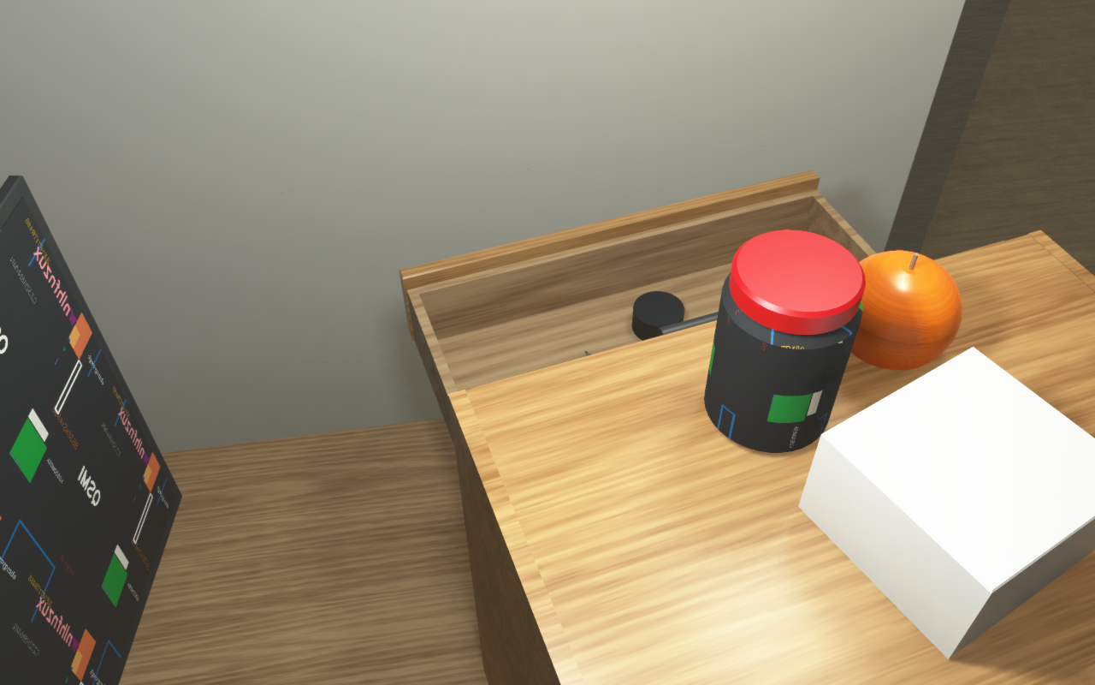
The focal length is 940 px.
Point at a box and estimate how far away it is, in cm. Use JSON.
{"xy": [956, 497], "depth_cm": 41.1}
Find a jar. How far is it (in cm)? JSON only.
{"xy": [783, 339], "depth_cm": 44.0}
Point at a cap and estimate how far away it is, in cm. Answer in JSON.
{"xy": [655, 313], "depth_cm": 78.8}
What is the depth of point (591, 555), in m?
0.461
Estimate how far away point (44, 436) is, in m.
0.558
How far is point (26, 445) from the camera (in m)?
0.540
